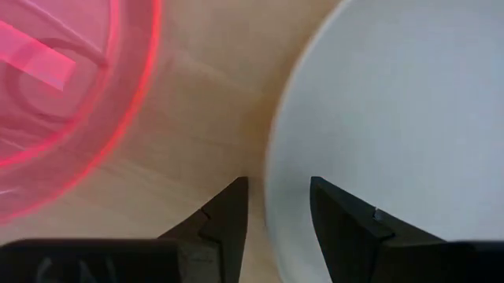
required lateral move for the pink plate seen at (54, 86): Left.
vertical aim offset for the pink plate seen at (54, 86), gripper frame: 4.4 centimetres up.
